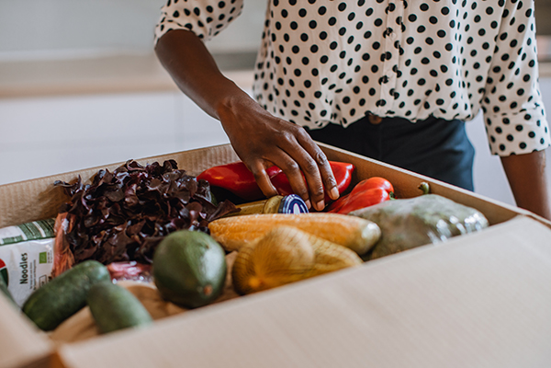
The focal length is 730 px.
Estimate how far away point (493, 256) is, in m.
0.727
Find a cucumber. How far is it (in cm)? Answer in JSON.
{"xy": [63, 294], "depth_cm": 74.2}
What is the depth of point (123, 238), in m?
0.889
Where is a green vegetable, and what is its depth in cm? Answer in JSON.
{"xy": [420, 222], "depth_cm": 80.9}
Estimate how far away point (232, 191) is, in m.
1.060
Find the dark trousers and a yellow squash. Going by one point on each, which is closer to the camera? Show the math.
Dark trousers: at (410, 146), depth ≈ 136.9 cm
Yellow squash: at (304, 222), depth ≈ 85.4 cm
Comparison: 85.4 < 136.9
Answer: yellow squash
